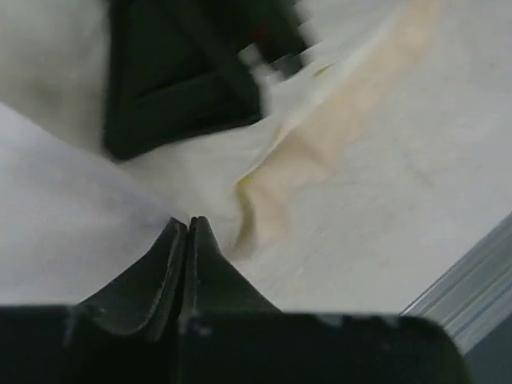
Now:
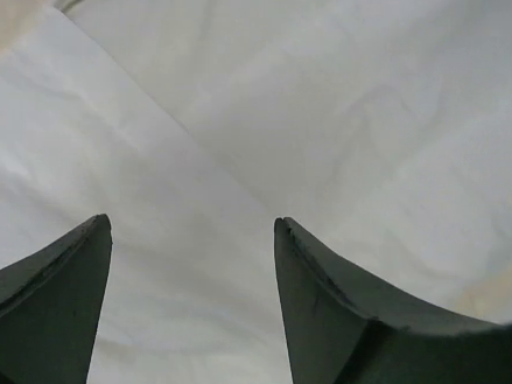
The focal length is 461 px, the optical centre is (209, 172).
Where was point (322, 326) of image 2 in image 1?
on the gripper
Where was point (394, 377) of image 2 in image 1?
on the gripper
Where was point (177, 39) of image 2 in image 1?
out of view
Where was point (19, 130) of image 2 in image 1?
out of view
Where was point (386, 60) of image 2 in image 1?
out of view
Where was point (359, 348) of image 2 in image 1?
on the gripper
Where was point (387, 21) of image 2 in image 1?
out of view
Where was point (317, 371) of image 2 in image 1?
on the gripper
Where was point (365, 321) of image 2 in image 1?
on the gripper
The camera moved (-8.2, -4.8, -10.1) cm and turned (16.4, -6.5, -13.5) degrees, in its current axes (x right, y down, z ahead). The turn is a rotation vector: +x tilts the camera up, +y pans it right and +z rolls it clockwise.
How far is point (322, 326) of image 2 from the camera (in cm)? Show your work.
Match in image 1: it moves with the camera, so can't triangulate
Estimated depth ≈ 8.7 cm
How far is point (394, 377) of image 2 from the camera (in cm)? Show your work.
Match in image 1: it moves with the camera, so can't triangulate
Estimated depth ≈ 5.4 cm
